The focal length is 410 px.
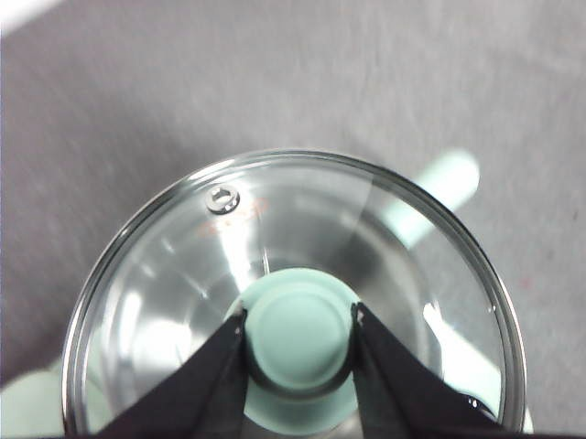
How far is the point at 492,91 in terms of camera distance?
43.9cm

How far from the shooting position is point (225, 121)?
1.311 feet

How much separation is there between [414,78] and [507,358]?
34.9 cm

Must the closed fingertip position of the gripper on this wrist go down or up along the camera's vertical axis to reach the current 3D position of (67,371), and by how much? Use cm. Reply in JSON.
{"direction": "down", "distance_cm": 2.4}

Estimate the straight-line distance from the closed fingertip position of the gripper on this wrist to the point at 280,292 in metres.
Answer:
0.011

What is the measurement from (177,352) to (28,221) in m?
0.252

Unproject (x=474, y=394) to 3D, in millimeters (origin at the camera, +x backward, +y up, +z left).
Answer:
(-245, -103, -102)

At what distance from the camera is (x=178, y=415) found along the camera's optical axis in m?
0.072

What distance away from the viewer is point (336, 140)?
402mm

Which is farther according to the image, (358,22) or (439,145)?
(358,22)

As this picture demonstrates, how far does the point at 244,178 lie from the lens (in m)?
0.190

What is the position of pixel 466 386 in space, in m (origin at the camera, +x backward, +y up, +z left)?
(-0.244, -0.097, -0.097)

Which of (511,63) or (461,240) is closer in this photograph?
(461,240)

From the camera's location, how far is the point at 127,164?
375mm

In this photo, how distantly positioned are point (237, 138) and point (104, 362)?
0.885 feet

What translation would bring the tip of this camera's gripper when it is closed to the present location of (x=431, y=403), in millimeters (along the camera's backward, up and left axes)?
(50, -3, -22)

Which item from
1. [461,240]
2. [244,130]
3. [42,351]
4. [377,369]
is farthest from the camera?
[244,130]

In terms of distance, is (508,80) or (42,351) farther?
(508,80)

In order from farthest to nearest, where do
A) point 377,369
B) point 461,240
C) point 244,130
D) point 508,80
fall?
point 508,80
point 244,130
point 461,240
point 377,369

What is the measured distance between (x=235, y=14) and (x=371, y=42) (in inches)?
5.86

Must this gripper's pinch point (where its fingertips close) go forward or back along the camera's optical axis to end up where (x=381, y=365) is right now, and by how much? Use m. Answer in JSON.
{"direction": "back", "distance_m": 0.036}

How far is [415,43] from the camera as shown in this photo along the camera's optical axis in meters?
0.455

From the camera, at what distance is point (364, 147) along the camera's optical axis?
0.402m

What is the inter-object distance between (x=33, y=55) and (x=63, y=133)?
101 mm

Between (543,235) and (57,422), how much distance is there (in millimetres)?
398

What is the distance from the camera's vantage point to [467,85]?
440 millimetres

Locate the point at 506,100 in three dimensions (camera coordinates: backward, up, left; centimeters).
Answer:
(-43.6, 12.5, -21.6)
